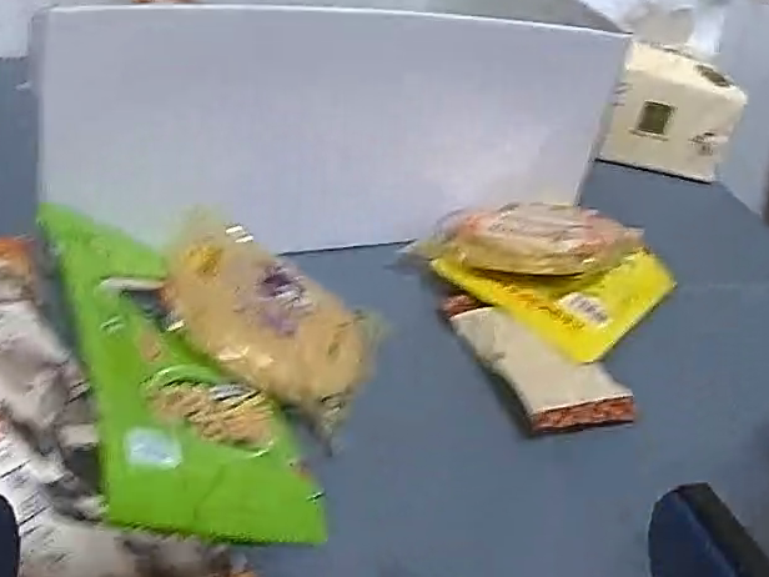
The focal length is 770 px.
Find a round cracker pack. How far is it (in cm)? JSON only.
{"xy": [267, 322], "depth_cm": 26.9}
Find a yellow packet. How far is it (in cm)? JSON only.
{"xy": [567, 297], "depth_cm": 32.7}
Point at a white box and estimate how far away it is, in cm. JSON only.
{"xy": [317, 116], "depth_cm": 31.9}
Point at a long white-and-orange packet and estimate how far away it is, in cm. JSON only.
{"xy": [5, 416], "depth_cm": 20.1}
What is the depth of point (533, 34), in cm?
33.6
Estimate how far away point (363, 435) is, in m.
0.277
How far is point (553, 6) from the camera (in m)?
0.414
